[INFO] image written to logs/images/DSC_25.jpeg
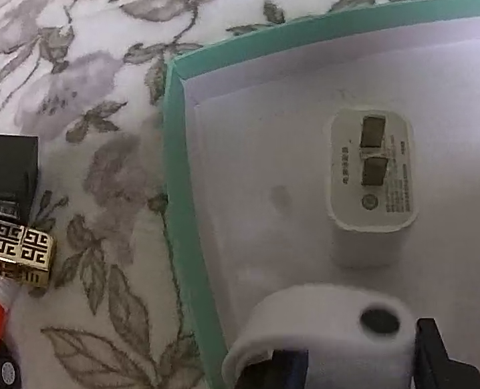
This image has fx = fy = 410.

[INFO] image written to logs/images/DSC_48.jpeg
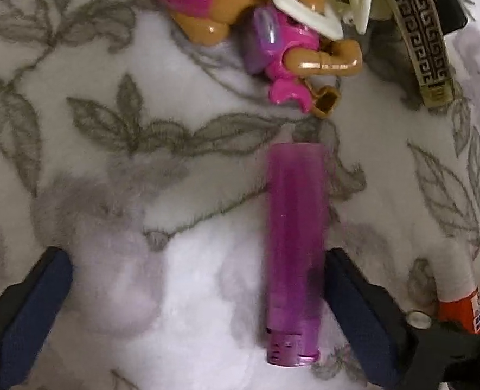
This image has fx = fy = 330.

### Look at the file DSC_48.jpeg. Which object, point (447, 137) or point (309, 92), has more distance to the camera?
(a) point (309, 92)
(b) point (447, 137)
b

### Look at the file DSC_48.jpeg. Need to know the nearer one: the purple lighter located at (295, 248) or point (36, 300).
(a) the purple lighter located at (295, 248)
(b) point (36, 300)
b

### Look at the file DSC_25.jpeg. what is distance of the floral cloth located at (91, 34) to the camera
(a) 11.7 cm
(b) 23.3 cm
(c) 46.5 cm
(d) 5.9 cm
b

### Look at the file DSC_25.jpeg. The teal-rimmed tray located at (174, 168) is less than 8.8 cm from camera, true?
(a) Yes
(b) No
b

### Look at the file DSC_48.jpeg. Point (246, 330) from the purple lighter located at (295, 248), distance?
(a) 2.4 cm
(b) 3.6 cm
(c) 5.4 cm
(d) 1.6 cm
b

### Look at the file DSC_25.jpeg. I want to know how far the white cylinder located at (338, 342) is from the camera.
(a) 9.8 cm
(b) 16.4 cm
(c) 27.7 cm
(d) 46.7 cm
a

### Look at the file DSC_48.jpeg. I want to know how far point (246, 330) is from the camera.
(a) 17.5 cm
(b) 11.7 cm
b

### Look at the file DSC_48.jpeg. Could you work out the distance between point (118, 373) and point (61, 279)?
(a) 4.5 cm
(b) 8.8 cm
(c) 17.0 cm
a

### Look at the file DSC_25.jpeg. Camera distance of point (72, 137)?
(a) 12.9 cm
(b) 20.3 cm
b

